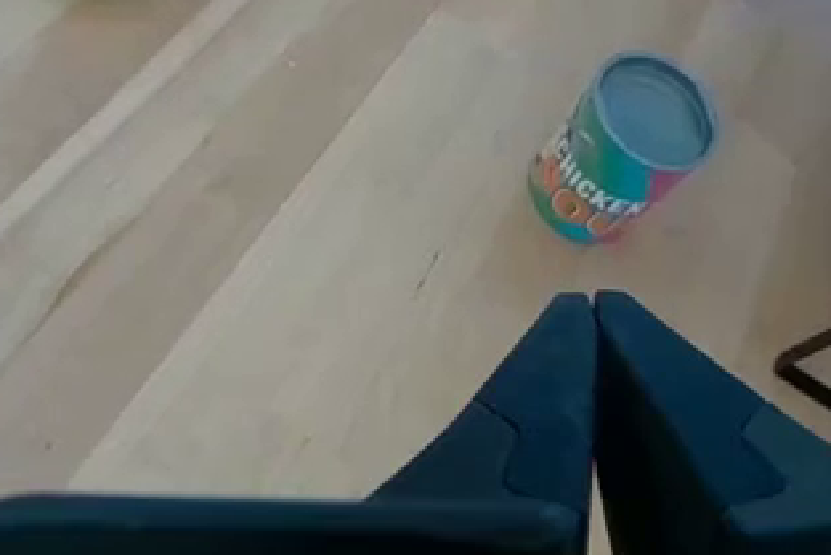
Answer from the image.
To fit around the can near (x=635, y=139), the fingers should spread 2.3 inches.
